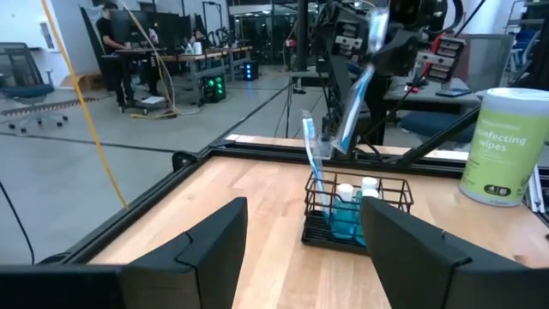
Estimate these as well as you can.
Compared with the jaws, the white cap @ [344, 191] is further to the right in the image.
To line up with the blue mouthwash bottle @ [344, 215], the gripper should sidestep right.
